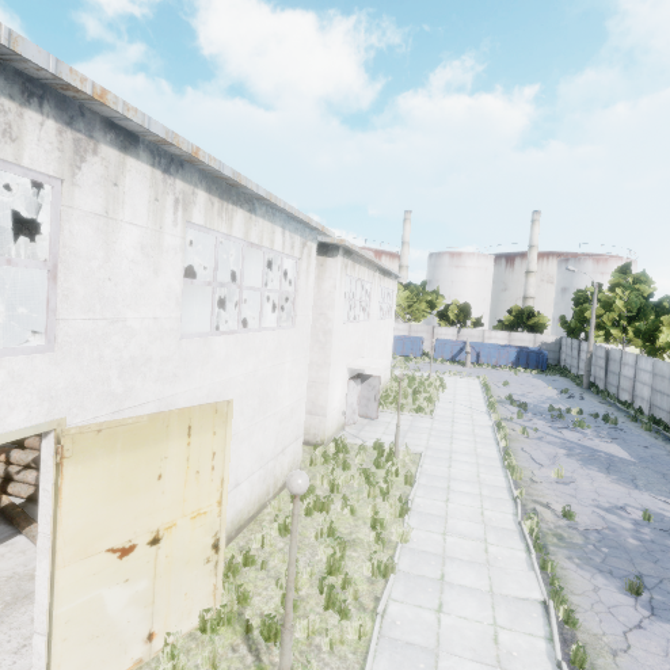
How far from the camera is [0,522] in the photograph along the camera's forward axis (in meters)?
10.3

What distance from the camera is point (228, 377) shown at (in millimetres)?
9466

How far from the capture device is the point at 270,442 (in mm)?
12030

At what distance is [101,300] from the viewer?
5928 millimetres

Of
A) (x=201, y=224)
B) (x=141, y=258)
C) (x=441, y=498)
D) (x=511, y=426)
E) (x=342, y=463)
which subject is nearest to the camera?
(x=141, y=258)

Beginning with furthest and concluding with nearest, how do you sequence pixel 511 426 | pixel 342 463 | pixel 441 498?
pixel 511 426, pixel 342 463, pixel 441 498

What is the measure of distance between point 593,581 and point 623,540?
2.71 metres

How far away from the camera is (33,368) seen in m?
5.09

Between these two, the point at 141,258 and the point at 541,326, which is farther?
the point at 541,326

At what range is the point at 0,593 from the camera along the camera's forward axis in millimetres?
8031

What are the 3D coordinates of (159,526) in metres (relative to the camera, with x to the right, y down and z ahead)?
(-2.67, 2.90, 6.70)

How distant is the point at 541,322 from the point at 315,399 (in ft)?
154

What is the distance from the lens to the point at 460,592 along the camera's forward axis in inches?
358

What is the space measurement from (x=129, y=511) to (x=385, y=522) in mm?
7386

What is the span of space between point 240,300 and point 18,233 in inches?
519

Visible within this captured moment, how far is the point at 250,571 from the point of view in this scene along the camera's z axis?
30.5 ft

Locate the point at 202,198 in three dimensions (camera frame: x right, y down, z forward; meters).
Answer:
(-2.43, -2.51, 7.92)

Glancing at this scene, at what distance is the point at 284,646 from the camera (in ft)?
19.6

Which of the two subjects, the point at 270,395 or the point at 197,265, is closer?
the point at 270,395

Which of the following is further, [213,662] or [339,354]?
[339,354]

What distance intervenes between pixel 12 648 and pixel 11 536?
368 centimetres

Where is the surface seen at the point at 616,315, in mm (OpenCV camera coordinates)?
(25038, -1789, 38361)

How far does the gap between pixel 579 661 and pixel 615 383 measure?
3161cm
